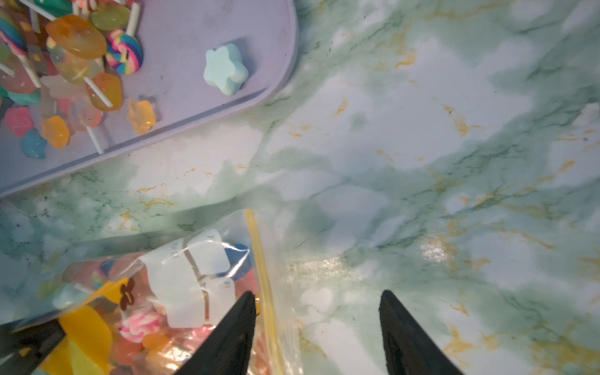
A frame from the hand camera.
Measured left/right from the fingertips, the lilac tray at 182,27 sits 82 mm left.
The left/right gap between the gripper fingers and the ziploc bag at 163,293 measures 96 mm left.
Ignoring sideways offset, the lilac tray at 182,27 is ahead of the fingertips along the tool axis by 93 mm.
Along the tool axis, the ziploc bag at 163,293 sits beyond the tool tip by 27 mm.
For the arm to point straight at the lilac tray at 182,27, its up/down shift in the gripper's own frame is 111 mm up.
